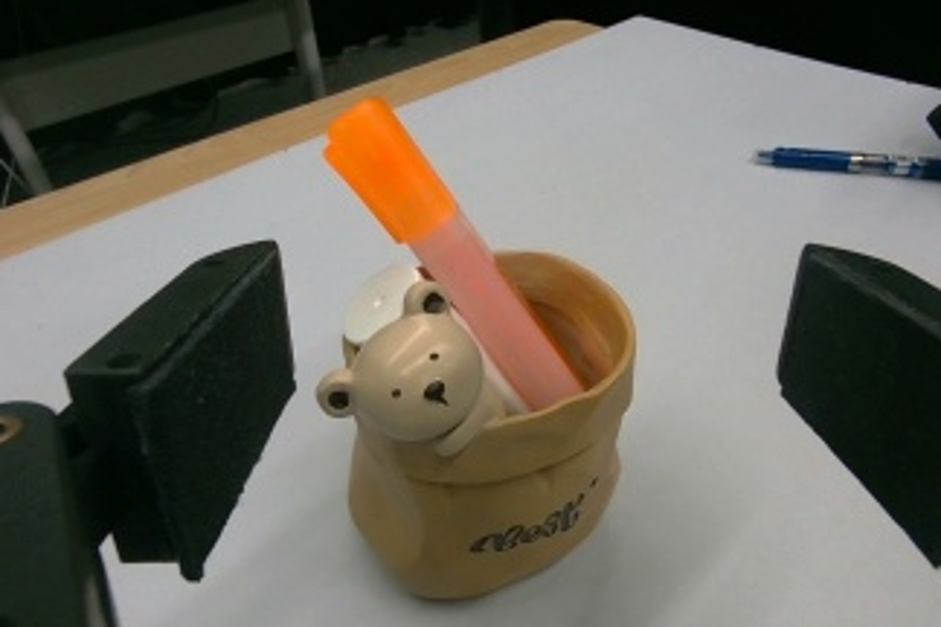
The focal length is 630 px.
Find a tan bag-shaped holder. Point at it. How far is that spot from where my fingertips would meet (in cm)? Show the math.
Where the fingertips would meet: pixel (518, 281), depth ≈ 10.8 cm
Tan bag-shaped holder: pixel (474, 518), depth ≈ 16.2 cm
Forward = object depth - fingertip depth = 16.2 - 10.8 = 5.4 cm
Right of the fingertips ≈ -0.9 cm
Down from the fingertips ≈ 5.8 cm
Distance = √(forward² + right² + down²) = √(5.4² + (-0.9)² + 5.8²) = 8.0 cm
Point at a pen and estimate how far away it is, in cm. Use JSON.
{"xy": [834, 161], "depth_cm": 38.0}
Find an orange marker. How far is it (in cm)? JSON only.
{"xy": [373, 155], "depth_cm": 15.4}
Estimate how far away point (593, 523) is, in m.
0.195
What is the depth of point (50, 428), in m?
0.065
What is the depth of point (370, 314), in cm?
15.9
